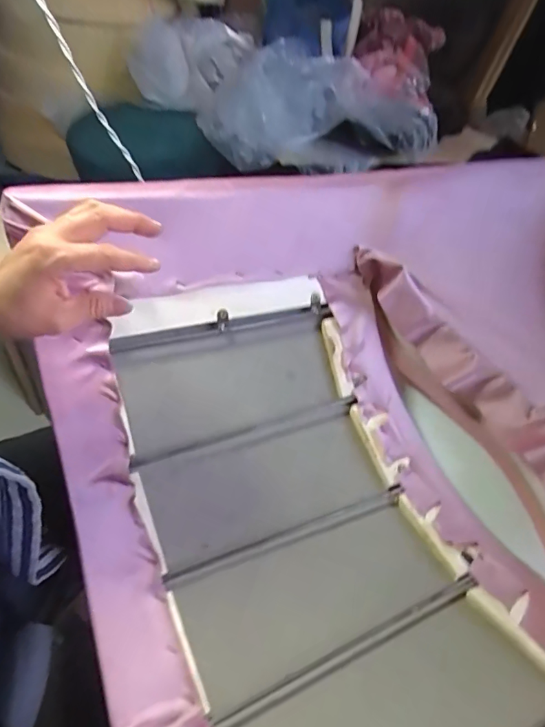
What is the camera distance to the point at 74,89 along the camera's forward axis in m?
0.93

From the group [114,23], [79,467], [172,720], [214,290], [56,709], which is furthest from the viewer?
[114,23]

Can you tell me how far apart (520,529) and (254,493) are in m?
0.36

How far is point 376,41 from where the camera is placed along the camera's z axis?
1.12 metres

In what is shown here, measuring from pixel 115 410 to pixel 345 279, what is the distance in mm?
308

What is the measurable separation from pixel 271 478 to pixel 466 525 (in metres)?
0.21

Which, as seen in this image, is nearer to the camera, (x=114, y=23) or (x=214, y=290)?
(x=214, y=290)

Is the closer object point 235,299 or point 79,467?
point 79,467

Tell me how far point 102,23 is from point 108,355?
0.85 meters

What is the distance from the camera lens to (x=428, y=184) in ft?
1.76

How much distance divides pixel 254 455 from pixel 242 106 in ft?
2.63

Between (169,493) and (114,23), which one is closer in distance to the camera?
(169,493)

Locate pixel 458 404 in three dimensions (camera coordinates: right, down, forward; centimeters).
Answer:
(24.4, 5.4, 61.6)

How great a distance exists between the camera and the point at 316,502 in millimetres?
489

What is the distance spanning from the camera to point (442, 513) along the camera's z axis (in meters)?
0.51

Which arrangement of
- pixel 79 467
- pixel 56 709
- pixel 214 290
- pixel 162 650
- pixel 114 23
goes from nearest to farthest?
pixel 162 650
pixel 79 467
pixel 214 290
pixel 56 709
pixel 114 23

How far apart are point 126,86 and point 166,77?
0.296 feet

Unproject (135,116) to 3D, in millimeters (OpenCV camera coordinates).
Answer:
(-304, -550, 1047)

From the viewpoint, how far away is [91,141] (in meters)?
0.95

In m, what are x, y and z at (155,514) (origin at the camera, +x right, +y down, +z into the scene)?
(-0.113, 0.146, 0.453)

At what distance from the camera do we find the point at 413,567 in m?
0.46

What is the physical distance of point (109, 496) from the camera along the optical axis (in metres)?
0.44

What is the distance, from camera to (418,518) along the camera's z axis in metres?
0.50
